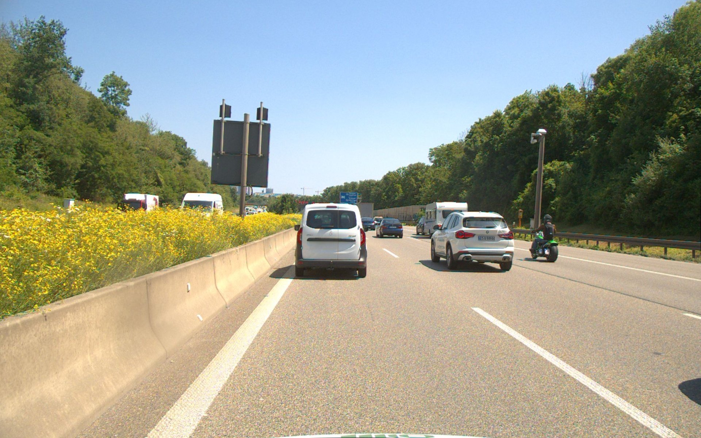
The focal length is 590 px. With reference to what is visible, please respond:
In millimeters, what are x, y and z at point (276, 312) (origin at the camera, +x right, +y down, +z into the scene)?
(-1241, 1454, 9219)

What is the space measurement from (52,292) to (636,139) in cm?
4737

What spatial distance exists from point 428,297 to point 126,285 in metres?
6.83

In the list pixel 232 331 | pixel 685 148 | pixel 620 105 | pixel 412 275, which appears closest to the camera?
pixel 232 331

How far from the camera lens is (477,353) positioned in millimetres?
6694

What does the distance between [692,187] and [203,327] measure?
35.5 meters

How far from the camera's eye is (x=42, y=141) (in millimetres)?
70570

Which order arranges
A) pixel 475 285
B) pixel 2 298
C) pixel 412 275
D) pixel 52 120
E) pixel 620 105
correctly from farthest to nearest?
pixel 52 120
pixel 620 105
pixel 412 275
pixel 475 285
pixel 2 298

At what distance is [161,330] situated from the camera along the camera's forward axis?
6.36 metres

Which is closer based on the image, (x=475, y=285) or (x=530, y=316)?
(x=530, y=316)

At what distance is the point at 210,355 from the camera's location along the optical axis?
6471 mm

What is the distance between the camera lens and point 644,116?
48314 mm

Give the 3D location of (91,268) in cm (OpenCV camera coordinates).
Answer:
(-247, 47, 551)

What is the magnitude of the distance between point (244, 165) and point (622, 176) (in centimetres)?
3697

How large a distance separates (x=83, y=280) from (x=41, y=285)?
2.88 feet

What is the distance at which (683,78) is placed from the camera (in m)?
43.0

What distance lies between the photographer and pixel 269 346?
22.8 feet

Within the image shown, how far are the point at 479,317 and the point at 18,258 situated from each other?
6594mm

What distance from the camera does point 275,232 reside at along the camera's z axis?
71.3 ft

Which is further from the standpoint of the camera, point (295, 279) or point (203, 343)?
point (295, 279)

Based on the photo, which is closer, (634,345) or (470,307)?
(634,345)

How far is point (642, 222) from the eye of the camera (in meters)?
40.7

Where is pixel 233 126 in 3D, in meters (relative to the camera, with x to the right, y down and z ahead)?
(-3.96, -2.74, 18.98)
